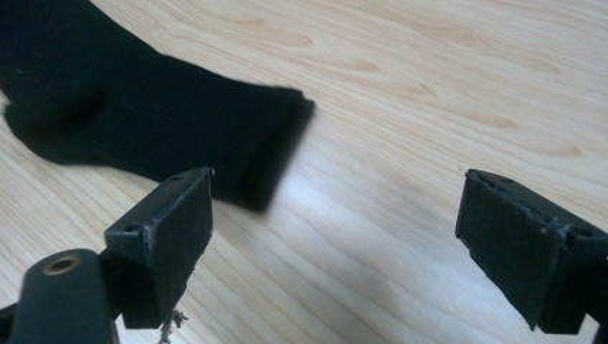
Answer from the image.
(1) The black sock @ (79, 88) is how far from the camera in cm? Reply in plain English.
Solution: The black sock @ (79, 88) sits about 17.8cm away.
